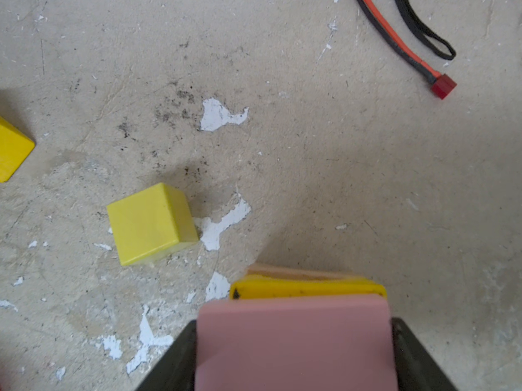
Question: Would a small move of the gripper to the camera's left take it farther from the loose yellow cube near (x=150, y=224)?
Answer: No.

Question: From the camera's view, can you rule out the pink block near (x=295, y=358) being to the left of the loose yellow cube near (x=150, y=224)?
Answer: Yes.

